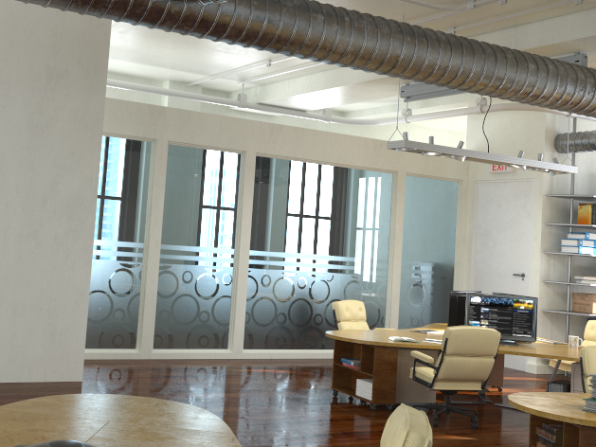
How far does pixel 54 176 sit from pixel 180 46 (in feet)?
11.9

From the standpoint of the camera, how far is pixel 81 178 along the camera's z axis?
9.29 meters

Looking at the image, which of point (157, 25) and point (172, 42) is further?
point (172, 42)

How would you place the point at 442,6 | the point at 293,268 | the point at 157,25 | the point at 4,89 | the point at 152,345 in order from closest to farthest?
the point at 157,25 → the point at 4,89 → the point at 442,6 → the point at 152,345 → the point at 293,268

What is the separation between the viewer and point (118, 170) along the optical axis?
37.0 ft

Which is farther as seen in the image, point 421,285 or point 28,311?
point 421,285

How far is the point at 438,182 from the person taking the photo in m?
14.7

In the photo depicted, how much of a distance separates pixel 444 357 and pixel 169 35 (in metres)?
5.67

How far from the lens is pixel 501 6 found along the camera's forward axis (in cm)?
934

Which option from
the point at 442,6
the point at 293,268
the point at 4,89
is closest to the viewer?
the point at 4,89

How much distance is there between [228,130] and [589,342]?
5.57 metres

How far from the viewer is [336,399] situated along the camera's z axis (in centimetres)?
975

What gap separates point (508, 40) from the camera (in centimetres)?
1021

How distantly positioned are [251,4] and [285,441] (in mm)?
3726

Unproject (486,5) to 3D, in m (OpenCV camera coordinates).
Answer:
(1.99, -2.33, 9.14)

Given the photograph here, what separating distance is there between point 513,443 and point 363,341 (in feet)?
5.81

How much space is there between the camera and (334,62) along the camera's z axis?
7.49 m

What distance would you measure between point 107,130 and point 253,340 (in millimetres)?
3831

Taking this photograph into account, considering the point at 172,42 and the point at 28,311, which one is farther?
the point at 172,42

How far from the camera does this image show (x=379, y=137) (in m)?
17.6

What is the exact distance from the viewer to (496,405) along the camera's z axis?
10330 mm

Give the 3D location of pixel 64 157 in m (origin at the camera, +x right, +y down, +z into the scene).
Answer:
(-2.61, -0.73, 9.16)

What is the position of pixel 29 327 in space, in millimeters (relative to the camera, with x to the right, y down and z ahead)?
(-2923, 1139, 8976)
